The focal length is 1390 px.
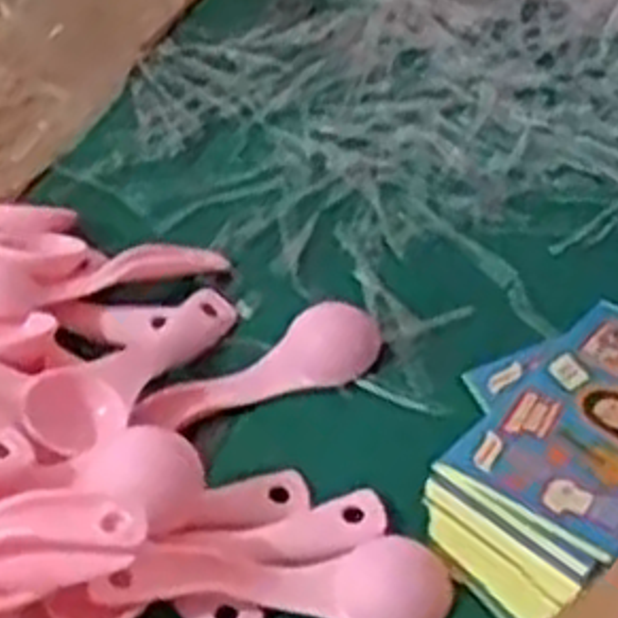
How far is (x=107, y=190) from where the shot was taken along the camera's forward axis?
0.613 m

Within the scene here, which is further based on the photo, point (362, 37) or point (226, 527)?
point (362, 37)

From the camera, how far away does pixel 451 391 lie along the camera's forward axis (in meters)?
0.507

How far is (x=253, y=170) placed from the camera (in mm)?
618

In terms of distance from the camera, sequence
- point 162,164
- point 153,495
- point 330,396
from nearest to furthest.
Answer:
point 153,495, point 330,396, point 162,164

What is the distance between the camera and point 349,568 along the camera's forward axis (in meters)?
0.456

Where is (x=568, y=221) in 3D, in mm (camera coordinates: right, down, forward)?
(105, -36, 569)

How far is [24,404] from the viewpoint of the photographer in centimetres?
47.3

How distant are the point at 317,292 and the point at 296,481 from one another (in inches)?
4.05

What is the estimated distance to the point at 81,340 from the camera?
0.539 meters

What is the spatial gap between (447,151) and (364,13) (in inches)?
4.01

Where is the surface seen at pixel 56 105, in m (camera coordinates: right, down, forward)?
(-0.108, -0.087, 0.589)

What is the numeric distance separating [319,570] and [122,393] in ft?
0.313

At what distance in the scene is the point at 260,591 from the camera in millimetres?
451

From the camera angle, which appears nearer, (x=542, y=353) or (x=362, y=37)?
(x=542, y=353)

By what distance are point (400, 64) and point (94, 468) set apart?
0.913ft

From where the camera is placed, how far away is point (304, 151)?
619mm

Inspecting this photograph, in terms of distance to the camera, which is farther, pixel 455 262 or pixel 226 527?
pixel 455 262

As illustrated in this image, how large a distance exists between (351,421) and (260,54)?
235 millimetres

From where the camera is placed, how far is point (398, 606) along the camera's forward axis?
1.468ft

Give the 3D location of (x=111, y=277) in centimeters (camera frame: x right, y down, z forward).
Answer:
(-7.9, -1.3, 55.5)

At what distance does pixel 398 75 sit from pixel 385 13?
0.042 metres

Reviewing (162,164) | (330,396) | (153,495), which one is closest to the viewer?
(153,495)
